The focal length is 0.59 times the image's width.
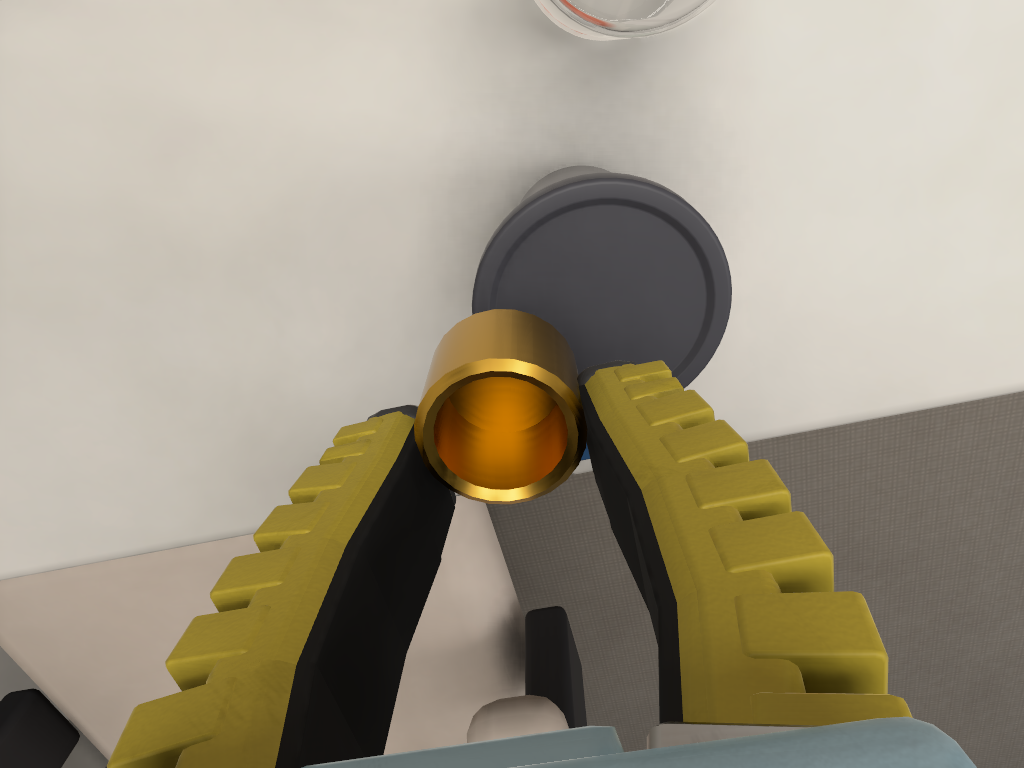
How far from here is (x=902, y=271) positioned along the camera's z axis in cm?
25.6

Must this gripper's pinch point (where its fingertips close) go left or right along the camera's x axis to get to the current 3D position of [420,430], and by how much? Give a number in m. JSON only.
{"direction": "left", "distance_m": 0.019}

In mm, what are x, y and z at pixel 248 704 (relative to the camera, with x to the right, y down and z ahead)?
(-31, 38, 73)

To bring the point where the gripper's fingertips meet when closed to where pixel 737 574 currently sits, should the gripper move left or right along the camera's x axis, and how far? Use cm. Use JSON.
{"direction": "right", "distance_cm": 2.6}

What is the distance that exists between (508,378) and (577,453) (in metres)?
0.029

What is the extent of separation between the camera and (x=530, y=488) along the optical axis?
0.133 meters

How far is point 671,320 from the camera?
7.05 inches

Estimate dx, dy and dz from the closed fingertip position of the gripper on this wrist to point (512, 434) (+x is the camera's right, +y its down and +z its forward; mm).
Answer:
(0, -3, 14)

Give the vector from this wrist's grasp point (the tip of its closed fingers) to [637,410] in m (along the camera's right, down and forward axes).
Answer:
(0.023, -0.010, -0.027)

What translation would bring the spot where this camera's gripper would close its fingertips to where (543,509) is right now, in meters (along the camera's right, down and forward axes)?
(0.065, 0.246, 1.141)

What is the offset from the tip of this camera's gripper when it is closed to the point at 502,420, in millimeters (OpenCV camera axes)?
(-3, -6, 13)

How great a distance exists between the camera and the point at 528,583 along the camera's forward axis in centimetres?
138.4

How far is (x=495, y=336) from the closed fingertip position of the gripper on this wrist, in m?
0.028

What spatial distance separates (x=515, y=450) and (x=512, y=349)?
0.033m

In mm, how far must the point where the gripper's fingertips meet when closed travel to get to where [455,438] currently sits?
14

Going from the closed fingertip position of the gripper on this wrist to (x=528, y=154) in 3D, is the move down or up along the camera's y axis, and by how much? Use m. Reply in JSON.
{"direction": "up", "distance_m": 0.104}

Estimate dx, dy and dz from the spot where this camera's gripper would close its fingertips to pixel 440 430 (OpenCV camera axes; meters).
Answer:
(-0.016, -0.005, -0.004)

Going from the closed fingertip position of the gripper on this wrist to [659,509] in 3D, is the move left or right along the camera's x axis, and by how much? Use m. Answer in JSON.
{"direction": "right", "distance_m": 0.021}

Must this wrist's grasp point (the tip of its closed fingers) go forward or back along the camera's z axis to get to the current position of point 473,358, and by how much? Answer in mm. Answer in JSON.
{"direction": "back", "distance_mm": 19}

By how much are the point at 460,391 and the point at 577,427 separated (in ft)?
0.118
